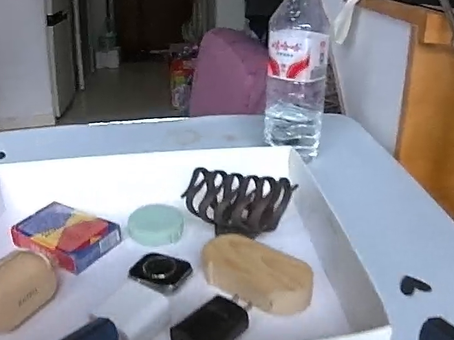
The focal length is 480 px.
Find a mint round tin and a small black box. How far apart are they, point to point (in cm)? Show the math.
Mint round tin: pixel (156, 224), depth ≈ 41.3 cm
Small black box: pixel (209, 326), depth ≈ 29.7 cm
Offset across the image ≈ 8.6 cm
Depth offset = 41.3 − 29.7 = 11.6 cm
Total distance = √(offset across the image² + depth offset²) = √(8.6² + 11.6²) = 14.4 cm
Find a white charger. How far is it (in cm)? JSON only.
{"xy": [140, 315], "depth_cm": 29.6}
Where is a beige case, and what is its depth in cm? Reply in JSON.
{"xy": [12, 290], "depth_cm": 29.3}
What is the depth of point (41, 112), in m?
2.722
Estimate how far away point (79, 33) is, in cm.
332.8
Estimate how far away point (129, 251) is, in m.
0.401
